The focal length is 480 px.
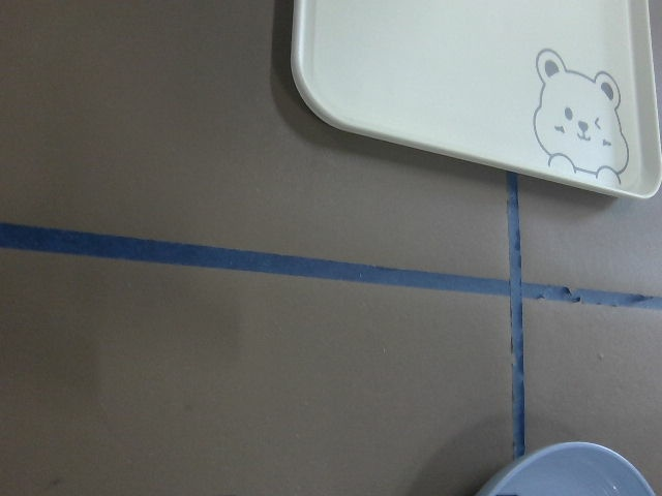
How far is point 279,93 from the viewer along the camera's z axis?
0.816 ft

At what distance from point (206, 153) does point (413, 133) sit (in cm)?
12.1

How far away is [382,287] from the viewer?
0.857 ft

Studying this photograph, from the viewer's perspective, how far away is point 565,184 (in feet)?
1.060

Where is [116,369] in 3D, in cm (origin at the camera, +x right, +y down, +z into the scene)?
(-8.9, 4.9, 19.9)

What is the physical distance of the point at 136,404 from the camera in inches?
7.90

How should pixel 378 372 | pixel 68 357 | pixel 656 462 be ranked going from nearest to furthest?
1. pixel 68 357
2. pixel 378 372
3. pixel 656 462

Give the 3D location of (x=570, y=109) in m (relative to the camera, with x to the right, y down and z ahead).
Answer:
(0.172, -0.102, 0.345)

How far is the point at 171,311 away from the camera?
0.694ft

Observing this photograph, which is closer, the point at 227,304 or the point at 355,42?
the point at 227,304

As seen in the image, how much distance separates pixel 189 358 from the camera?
0.697 ft

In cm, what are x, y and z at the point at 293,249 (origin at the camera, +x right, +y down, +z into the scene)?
(-1.9, -0.1, 24.1)

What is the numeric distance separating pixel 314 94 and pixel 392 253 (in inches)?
3.72

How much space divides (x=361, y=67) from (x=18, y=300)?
8.03 inches

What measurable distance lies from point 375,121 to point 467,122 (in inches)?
2.64

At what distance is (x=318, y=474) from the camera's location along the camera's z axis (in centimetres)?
23.2

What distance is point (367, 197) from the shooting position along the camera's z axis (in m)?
0.264

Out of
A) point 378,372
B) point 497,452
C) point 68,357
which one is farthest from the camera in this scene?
point 497,452

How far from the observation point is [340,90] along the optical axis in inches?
10.36

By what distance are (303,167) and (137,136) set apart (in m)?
0.080

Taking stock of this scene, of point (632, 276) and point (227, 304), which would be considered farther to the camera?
point (632, 276)

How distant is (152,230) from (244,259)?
0.142ft

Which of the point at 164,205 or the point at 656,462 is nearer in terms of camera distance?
the point at 164,205
